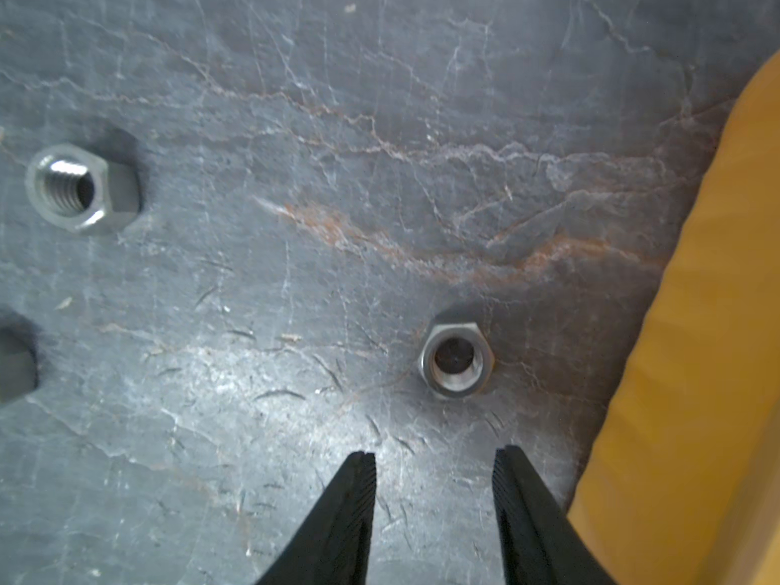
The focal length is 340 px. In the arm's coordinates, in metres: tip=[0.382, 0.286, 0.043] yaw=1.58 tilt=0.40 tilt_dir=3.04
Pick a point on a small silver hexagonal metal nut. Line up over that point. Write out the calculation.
Small silver hexagonal metal nut: at (457, 360)
Spot straight below the gripper: (434, 429)
Error right in the picture: about 0.008 m
Error up in the picture: about 0.025 m
Picture right, in the arm's axes = (cos(yaw), sin(yaw)) = (cos(1.58), sin(1.58)) = (-0.009, 1.000)
Picture up, in the arm's axes = (-sin(yaw), cos(yaw)) = (-1.000, -0.009)
Move = error right * picture right + error up * picture up = 0.008 * (-0.009, 1.000) + 0.025 * (-1.000, -0.009) = (-0.025, 0.008) m
New position = tip + move = (0.382, 0.286) + (-0.025, 0.008) = (0.357, 0.294) m
Distance to move = sqrt((-0.025)^2 + 0.008^2) = 0.026 m
Lined up to begin with (within 0.02 m)? 0.026 >= 0.02, so no
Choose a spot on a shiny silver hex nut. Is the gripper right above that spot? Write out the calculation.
Shiny silver hex nut: at (82, 190)
Spot straight below the gripper: (434, 429)
Error right in the picture: about -0.117 m
Error up in the picture: about 0.079 m
Picture right, in the arm's axes = (cos(yaw), sin(yaw)) = (cos(1.58), sin(1.58)) = (-0.009, 1.000)
Picture up, in the arm's axes = (-sin(yaw), cos(yaw)) = (-1.000, -0.009)
Move = error right * picture right + error up * picture up = -0.117 * (-0.009, 1.000) + 0.079 * (-1.000, -0.009) = (-0.078, -0.118) m
New position = tip + move = (0.382, 0.286) + (-0.078, -0.118) = (0.304, 0.168) m
Distance to move = sqrt((-0.078)^2 + (-0.118)^2) = 0.141 m
Lined up (within 0.02 m)? 0.141 >= 0.02, so no
